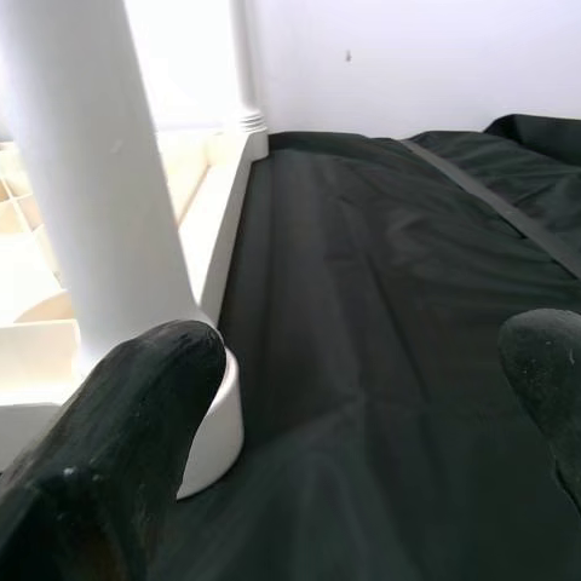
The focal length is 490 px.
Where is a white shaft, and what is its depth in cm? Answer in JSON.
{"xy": [79, 118], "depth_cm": 12.0}
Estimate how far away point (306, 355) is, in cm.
22.8
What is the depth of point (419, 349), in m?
0.23
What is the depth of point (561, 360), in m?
0.08
